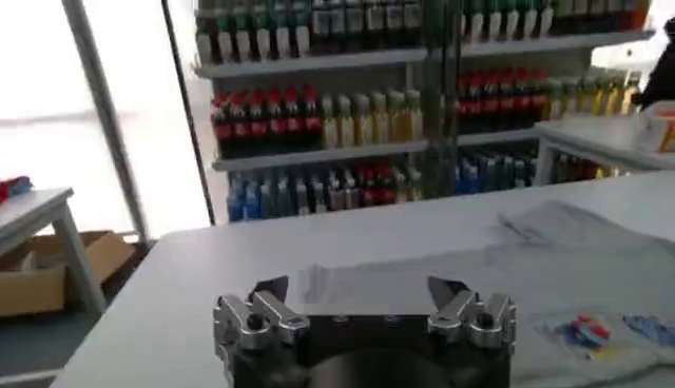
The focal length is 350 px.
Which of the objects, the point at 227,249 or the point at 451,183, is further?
the point at 451,183

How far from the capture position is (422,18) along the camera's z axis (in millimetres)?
1335

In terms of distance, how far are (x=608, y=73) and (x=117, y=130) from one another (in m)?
2.45

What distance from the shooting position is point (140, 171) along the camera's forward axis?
200.7 cm

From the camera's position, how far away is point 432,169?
1.45 metres

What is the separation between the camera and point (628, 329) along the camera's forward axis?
0.38m

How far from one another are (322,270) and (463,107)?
1160 mm

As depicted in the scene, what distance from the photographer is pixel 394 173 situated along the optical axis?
151.7cm

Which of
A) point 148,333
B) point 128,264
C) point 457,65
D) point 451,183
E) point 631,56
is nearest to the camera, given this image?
point 148,333

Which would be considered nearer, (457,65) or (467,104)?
(457,65)

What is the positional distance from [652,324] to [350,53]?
1221 millimetres

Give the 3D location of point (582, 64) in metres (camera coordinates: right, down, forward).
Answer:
(1.252, -0.685, 1.769)

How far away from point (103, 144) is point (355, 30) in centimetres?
155.0

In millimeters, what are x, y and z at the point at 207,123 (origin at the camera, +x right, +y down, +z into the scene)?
(-535, -303, 1415)

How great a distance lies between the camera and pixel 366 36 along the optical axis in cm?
134.3

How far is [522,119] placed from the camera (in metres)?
1.50

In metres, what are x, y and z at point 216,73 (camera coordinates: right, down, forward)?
(-0.452, -0.464, 1.286)

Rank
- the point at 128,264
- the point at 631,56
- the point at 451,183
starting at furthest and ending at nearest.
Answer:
1. the point at 128,264
2. the point at 631,56
3. the point at 451,183

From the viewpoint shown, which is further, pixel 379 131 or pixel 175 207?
pixel 175 207

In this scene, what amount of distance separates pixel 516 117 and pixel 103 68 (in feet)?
6.66

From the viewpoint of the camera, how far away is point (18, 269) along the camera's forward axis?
73.39 inches

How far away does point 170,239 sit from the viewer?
2.128 feet

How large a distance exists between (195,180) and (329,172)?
931mm
